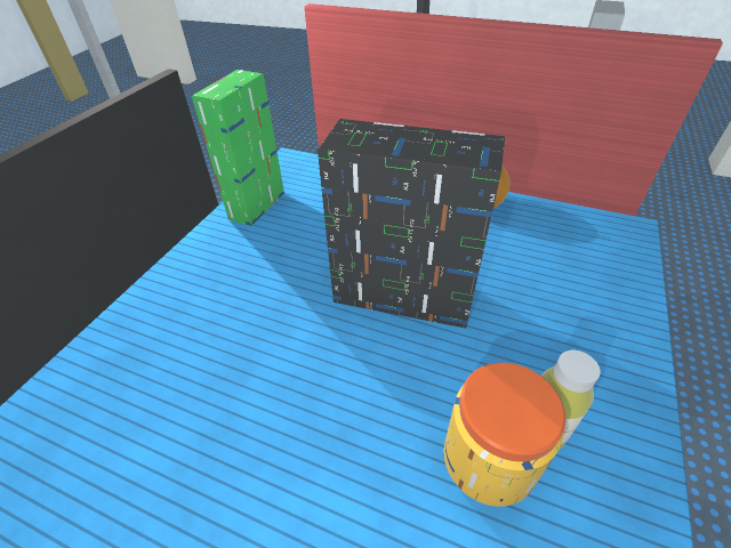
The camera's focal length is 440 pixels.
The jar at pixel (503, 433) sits 30.5 cm from the camera.
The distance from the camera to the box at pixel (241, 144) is 56.6 cm.
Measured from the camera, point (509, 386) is 33.1 cm away.
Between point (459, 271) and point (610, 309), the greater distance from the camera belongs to point (610, 309).
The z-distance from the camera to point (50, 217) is 64.6 cm.
